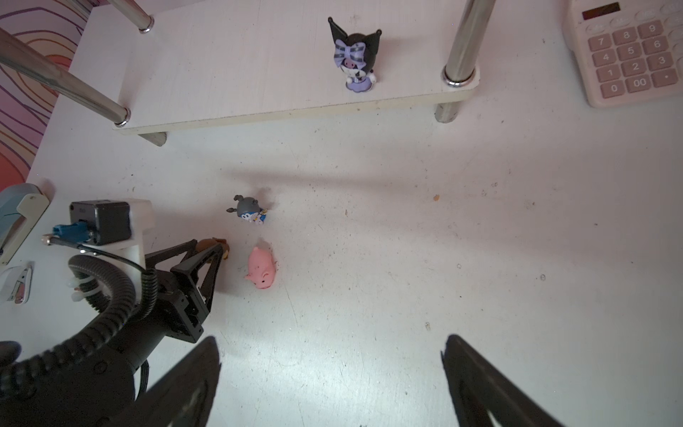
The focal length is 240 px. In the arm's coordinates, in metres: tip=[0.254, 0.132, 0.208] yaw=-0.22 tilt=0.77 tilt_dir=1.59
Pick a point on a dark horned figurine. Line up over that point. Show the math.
Dark horned figurine: at (355, 51)
Spot straight below the gripper: (369, 307)
Error right in the image ≈ 0.005 m (measured in the arm's xy plane; from this camera angle, the point appears left of the landing spot)
Error up in the image ≈ 0.217 m
Image right, in the arm's axes = (cos(yaw), sin(yaw)) = (cos(-0.22), sin(-0.22)) = (0.976, -0.218)
Image up, in the arm's axes = (-sin(yaw), cos(yaw)) = (0.218, 0.976)
Move = error right × image right + error up × image up = 0.005 × (0.976, -0.218) + 0.217 × (0.218, 0.976) = (0.052, 0.211) m
Target = tip + move = (0.254, 0.132) + (0.052, 0.211) = (0.306, 0.343) m
Length of the move = √(0.052² + 0.211²) = 0.217 m
Already lined up (within 0.02 m)? 0.217 ≥ 0.02, so no
